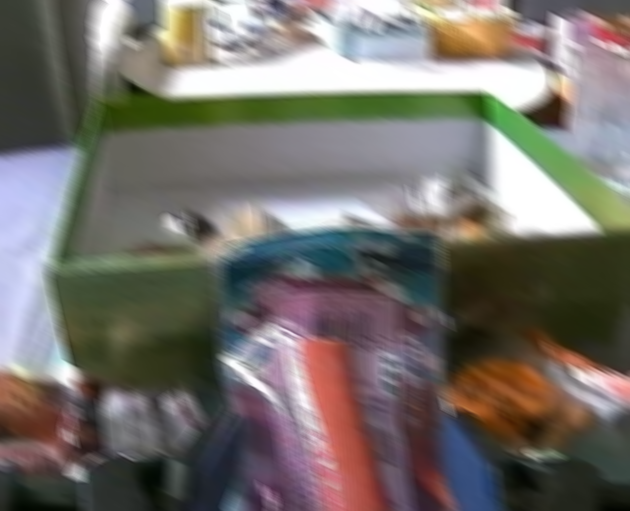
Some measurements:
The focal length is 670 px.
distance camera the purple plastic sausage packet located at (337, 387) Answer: 6.1 inches.
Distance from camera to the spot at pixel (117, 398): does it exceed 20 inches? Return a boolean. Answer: False
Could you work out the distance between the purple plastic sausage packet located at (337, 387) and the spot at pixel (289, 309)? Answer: 1.0 inches.
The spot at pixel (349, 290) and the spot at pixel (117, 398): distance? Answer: 5.8 inches.
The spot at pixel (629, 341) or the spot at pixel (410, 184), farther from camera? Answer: The spot at pixel (410, 184).
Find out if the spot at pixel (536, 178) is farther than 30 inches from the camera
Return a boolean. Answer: False
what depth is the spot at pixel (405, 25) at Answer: 43.8 inches.
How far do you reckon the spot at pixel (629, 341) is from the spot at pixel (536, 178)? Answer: 5.0 inches.
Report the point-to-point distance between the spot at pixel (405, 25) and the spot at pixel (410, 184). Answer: 28.2 inches.
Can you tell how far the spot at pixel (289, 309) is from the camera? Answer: 6.6 inches.
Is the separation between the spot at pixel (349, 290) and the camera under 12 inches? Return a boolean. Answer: True
